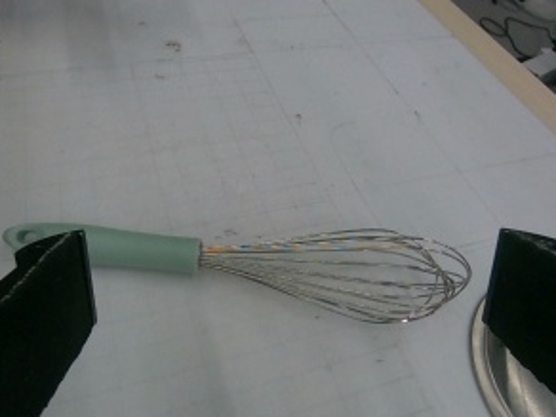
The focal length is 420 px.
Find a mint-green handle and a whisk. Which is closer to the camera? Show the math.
Mint-green handle: at (119, 248), depth ≈ 25.5 cm
Whisk: at (379, 275), depth ≈ 28.2 cm
Comparison: 25.5 < 28.2
Closer: mint-green handle
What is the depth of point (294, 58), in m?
0.432
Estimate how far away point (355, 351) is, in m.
0.249
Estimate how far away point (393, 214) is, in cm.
31.6
